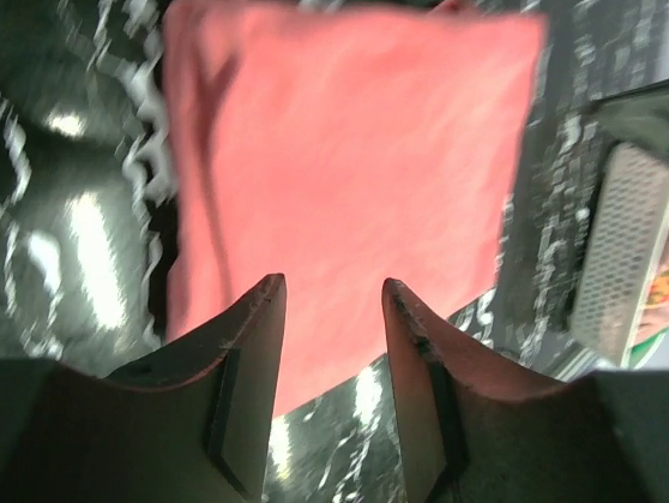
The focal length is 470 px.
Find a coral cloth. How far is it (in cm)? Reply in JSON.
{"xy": [344, 141], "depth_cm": 24.0}
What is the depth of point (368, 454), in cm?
40.0
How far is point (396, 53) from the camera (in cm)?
23.4
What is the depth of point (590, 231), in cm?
62.9
